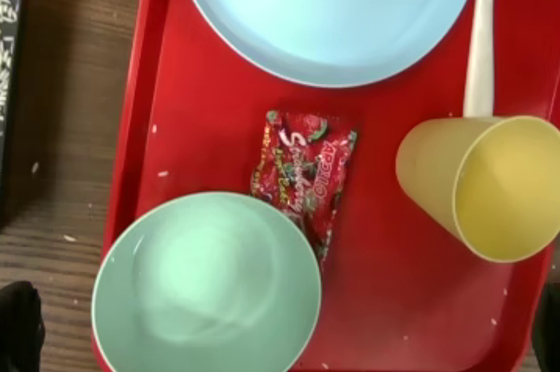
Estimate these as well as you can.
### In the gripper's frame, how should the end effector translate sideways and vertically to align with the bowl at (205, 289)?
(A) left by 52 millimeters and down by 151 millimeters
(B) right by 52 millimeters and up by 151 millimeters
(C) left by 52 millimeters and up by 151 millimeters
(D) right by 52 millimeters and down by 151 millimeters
A

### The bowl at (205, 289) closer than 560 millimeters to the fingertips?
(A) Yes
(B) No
A

